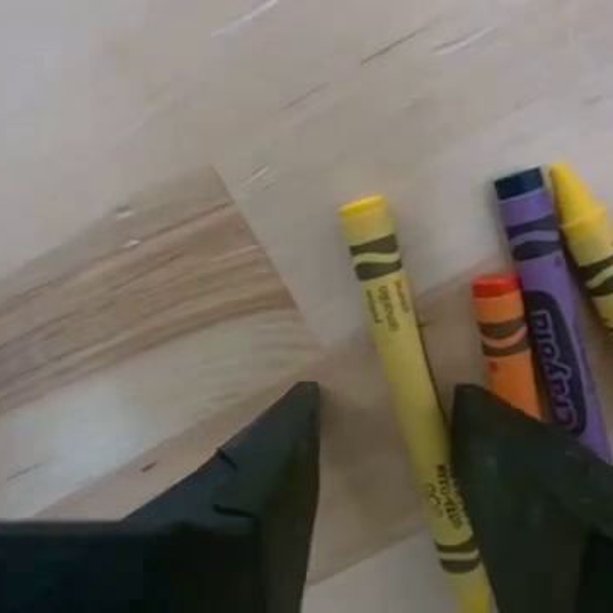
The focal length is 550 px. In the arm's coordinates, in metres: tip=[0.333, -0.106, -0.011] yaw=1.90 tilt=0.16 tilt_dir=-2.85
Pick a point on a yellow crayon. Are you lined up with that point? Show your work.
Yellow crayon: at (401, 366)
Spot straight below the gripper: (389, 407)
Offset right in the image ~ 0.001 m
Offset up in the image ~ 0.010 m
Image right, in the arm's axes = (cos(yaw), sin(yaw)) = (cos(1.90), sin(1.90)) = (-0.323, 0.946)
Image up, in the arm's axes = (-sin(yaw), cos(yaw)) = (-0.946, -0.323)
Move = offset right * image right + offset up * image up = 0.001 * (-0.323, 0.946) + 0.010 * (-0.946, -0.323) = (-0.010, -0.002) m
New position = tip + move = (0.333, -0.106) + (-0.010, -0.002) = (0.323, -0.108) m
Distance to move = sqrt((-0.010)**2 + (-0.002)**2) = 0.010 m
Lined up (within 0.02 m)? 0.010 < 0.02, so yes
